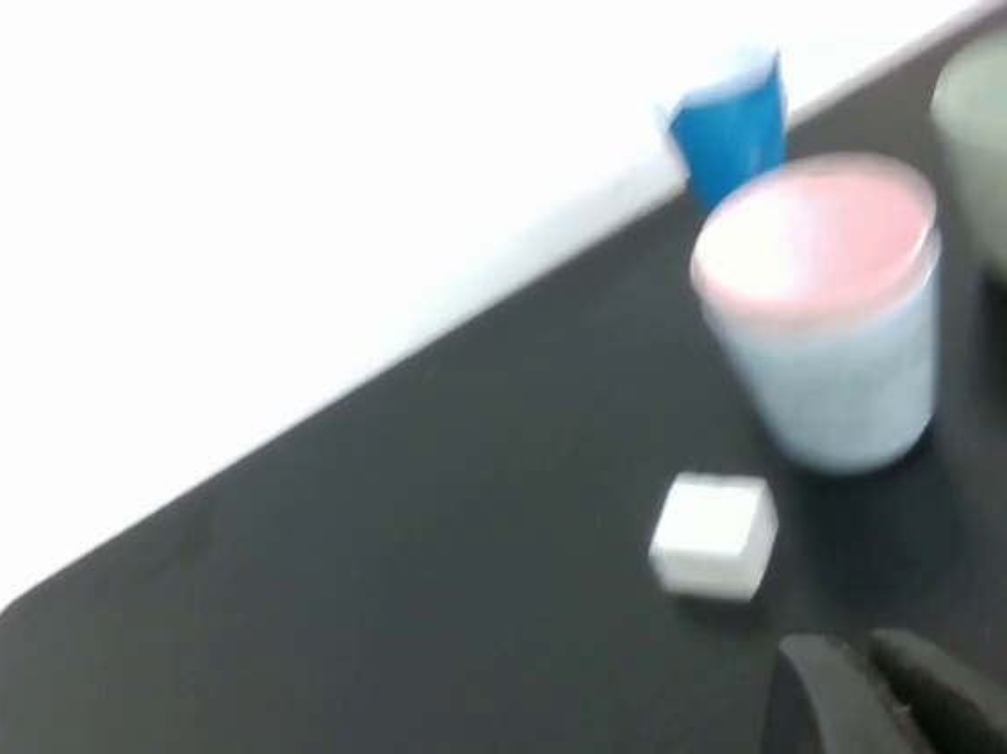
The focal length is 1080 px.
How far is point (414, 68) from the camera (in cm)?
54.4
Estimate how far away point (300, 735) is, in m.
0.447
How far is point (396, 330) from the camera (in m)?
0.617
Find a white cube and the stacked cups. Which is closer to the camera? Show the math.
White cube: at (708, 532), depth ≈ 40.6 cm
Stacked cups: at (829, 321), depth ≈ 36.7 cm
Compare the depths: 36.7 < 40.6
Answer: stacked cups
